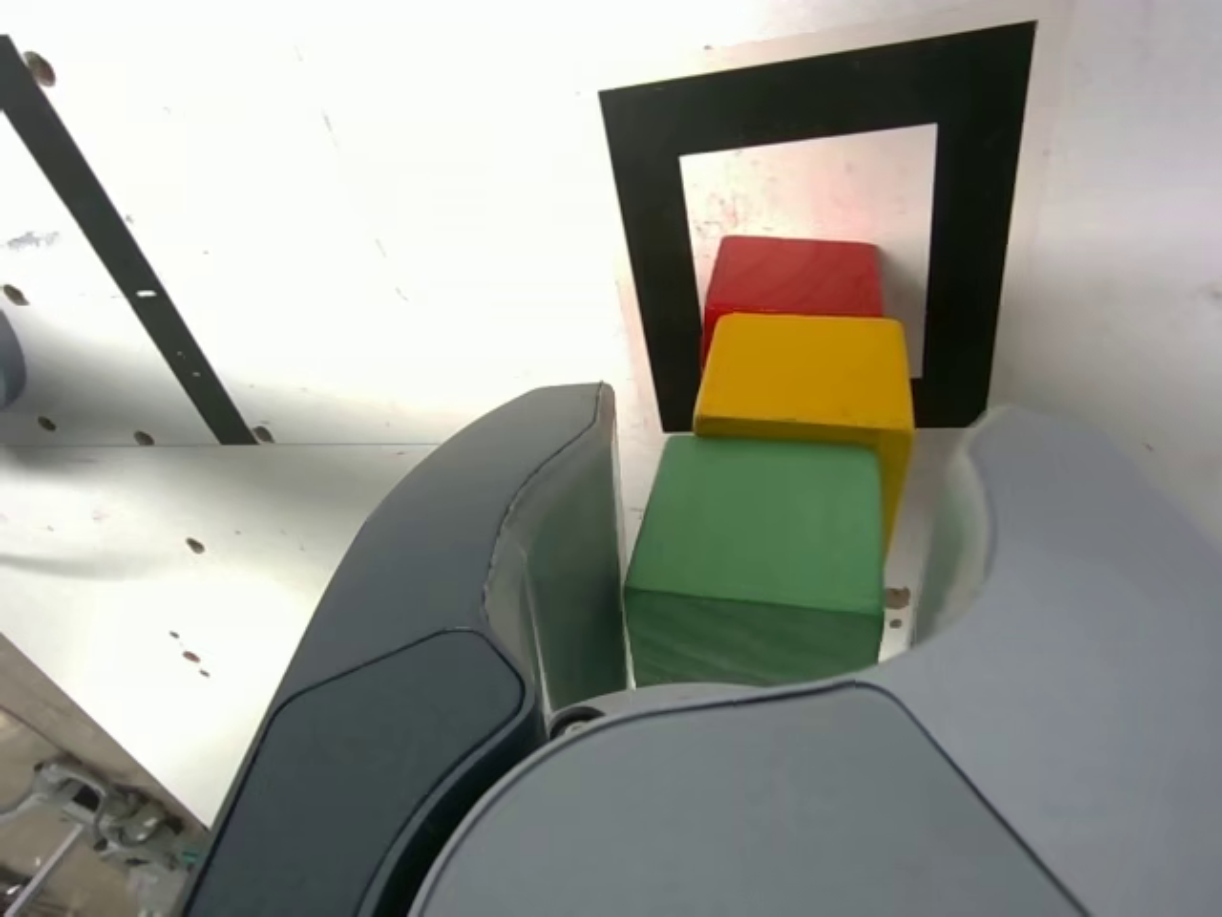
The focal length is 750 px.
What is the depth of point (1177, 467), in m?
0.21
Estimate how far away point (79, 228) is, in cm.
25.3
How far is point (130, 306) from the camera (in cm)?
27.0
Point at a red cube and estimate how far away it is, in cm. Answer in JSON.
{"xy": [793, 276], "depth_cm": 18.2}
